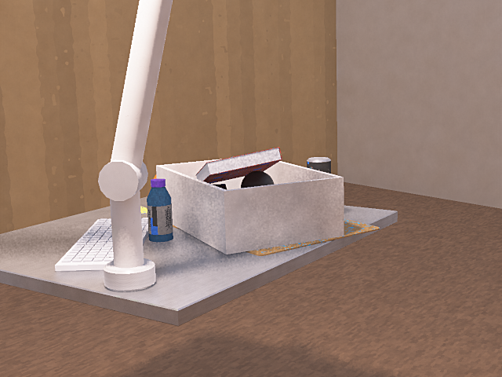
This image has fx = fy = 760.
1. Checking: how far is the book at (238,166) from my camera right now, in metres? Tell me briefly.
About 1.53 m.
2. is pixel (349,253) more distant from the lens than pixel (278,177)
Yes.
3. Does pixel (353,30) or the bottle at (159,212) sit farther from the camera? Answer in a sentence.
I think pixel (353,30).
4. Pixel (150,271) and pixel (267,181): which one is nearer to the camera? Tell me briefly.
pixel (150,271)
